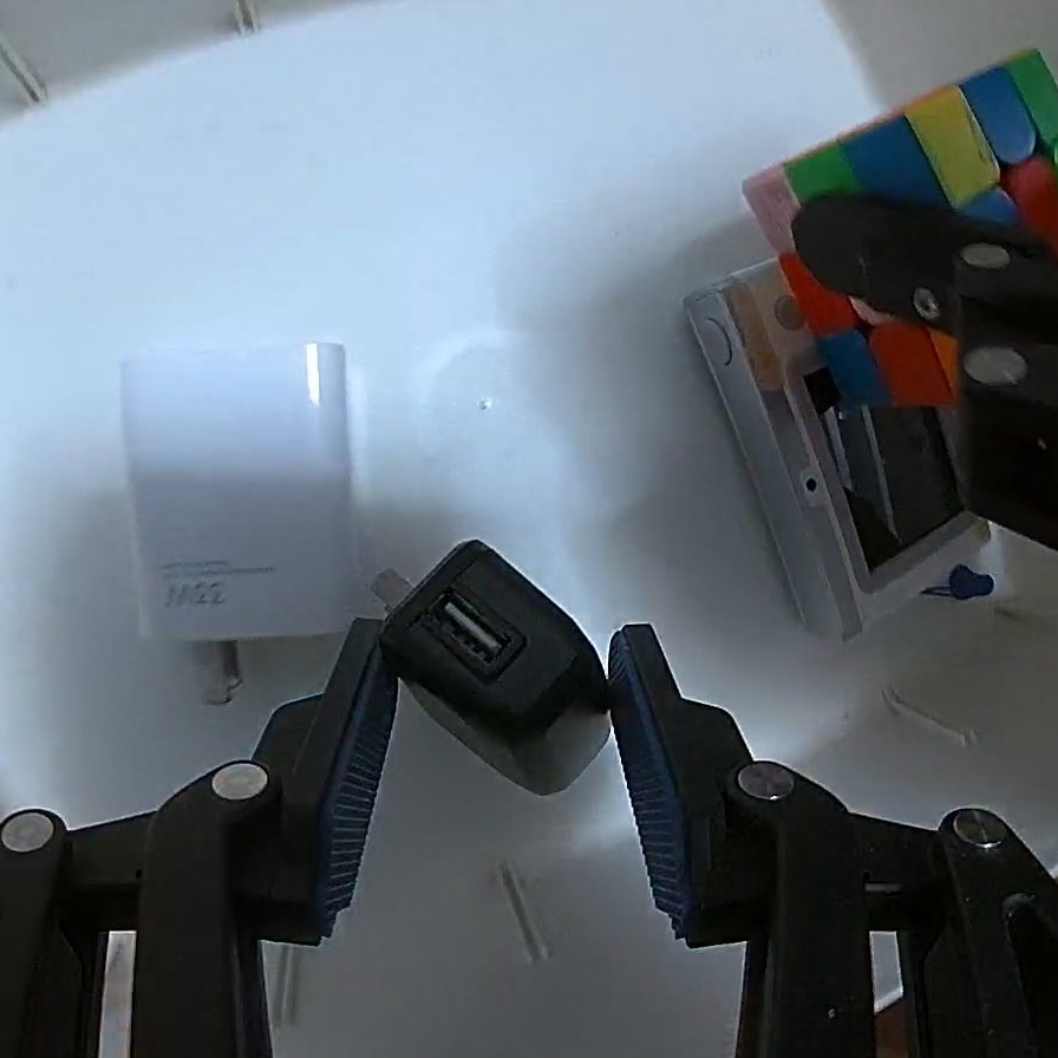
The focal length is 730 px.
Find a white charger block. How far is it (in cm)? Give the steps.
Location: (237, 485)
Opposite edges: (235, 345), (263, 638)
Span in pixels = sqrt((263 - 235)**2 + (638 - 345)**2) = 294 px
True span ~ 5.5 cm
Distance = focal length * true span / span in pixels = 730 * 5.5 / 294 = 13.7 cm
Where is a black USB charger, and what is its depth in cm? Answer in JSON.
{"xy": [497, 674], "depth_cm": 10.0}
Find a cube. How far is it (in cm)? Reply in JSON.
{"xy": [934, 190], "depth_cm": 9.4}
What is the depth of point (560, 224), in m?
0.165
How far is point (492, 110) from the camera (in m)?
0.162
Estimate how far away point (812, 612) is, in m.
0.157
